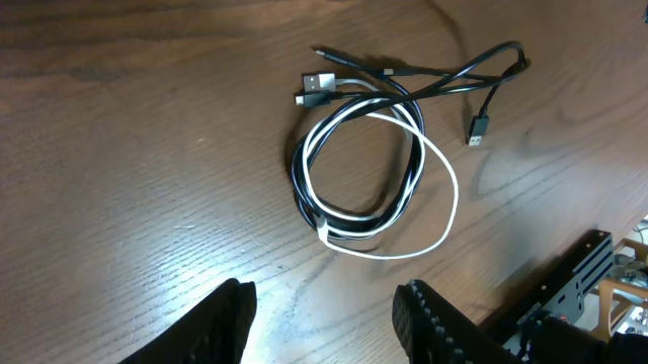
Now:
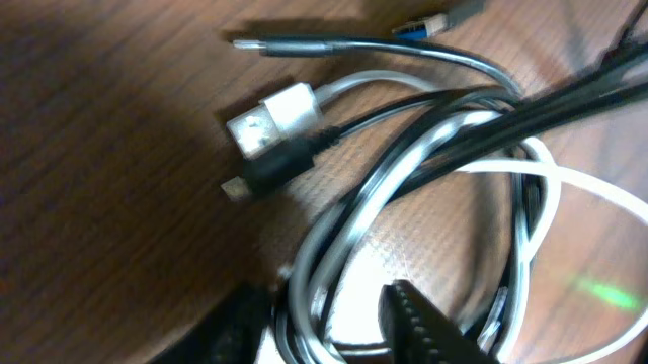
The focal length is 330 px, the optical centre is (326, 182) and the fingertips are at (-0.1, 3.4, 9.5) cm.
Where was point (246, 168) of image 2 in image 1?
[304, 94]
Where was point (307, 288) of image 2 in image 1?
[313, 140]
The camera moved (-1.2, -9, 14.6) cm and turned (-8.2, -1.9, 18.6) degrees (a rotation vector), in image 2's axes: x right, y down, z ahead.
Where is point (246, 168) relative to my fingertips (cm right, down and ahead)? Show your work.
Same point in image 1: (304, 94)
Lens distortion: small
Corrected for the turn = (304, 94) rotated by (8.2, 1.9, -18.6) degrees = (278, 53)
Parallax in y = 53 - 168 = -115 px
Pixels from centre = 53 - 182 = -129 px
Depth = (focal length * move down - pixels from centre * move ahead) / parallax = (330 * (-9) - (-129) * 14.6) / (-115) = (-2970 - (-1883.4)) / (-115) = -1086.6 / (-115) = 9.4 cm
Right of the camera = (x - centre x) * depth / focal length = (246 - 326) * 9.4 / 330 = -2.3 cm
Down from the camera = (y - centre y) * depth / focal length = (168 - 182) * 9.4 / 330 = -0.4 cm
Offset = (right, down, depth) - fingertips = (-2.3, -0.4, 9.4) - (-0.1, 3.4, 9.5) = (-2.2, -3.8, -0.1) cm
Between the fingers? no
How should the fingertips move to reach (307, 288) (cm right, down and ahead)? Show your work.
Same point in image 1: (313, 140)
Lens distortion: small
Corrected for the turn = (313, 140) rotated by (8.2, 1.9, -18.6) degrees = (303, 97)
Parallax in y = 97 - 288 = -191 px
Pixels from centre = 97 - 182 = -85 px
Depth = (focal length * move down - pixels from centre * move ahead) / parallax = (330 * (-9) - (-85) * 14.6) / (-191) = (-2970 - (-1241)) / (-191) = -1729 / (-191) = 9.1 cm
Right of the camera = (x - centre x) * depth / focal length = (307 - 326) * 9.1 / 330 = -0.5 cm
Down from the camera = (y - centre y) * depth / focal length = (288 - 182) * 9.1 / 330 = 2.9 cm
Offset = (right, down, depth) - fingertips = (-0.5, 2.9, 9.1) - (-0.1, 3.4, 9.5) = (-0.4, -0.5, -0.4) cm
Between the fingers? yes
